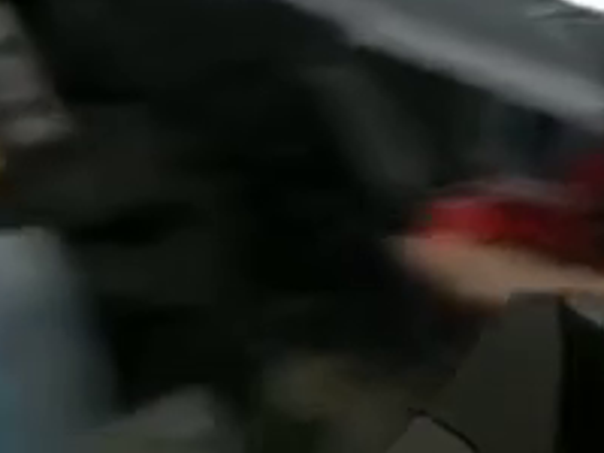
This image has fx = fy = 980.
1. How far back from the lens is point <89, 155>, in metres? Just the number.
0.257
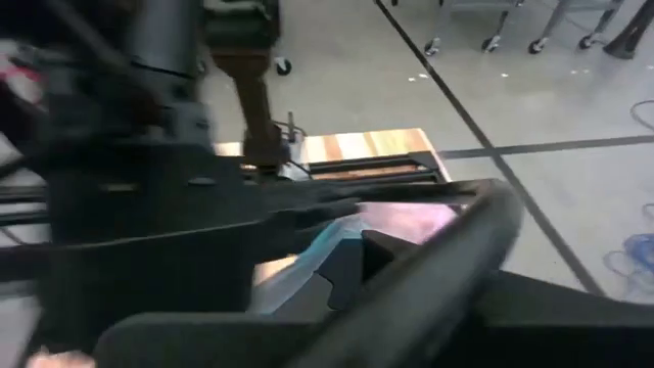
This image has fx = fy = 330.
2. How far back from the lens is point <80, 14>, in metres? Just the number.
0.090
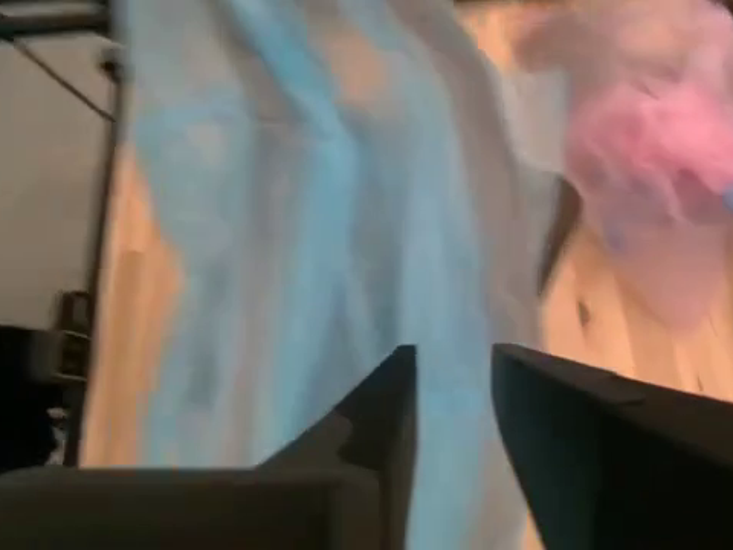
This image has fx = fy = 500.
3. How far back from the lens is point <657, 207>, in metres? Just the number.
0.419
